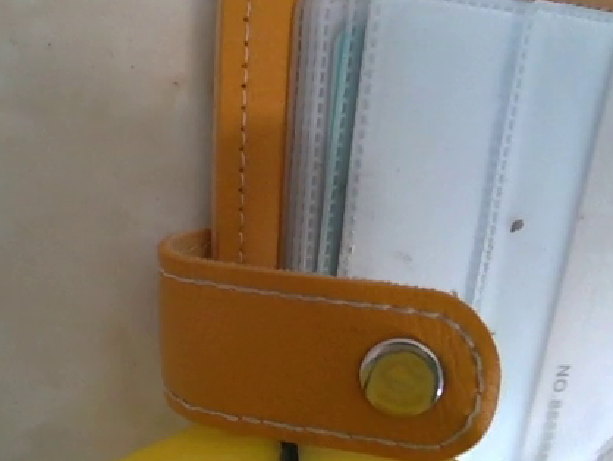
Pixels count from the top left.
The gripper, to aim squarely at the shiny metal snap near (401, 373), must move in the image up.
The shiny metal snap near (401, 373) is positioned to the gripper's right.
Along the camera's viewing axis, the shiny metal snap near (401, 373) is 0.066 metres out.
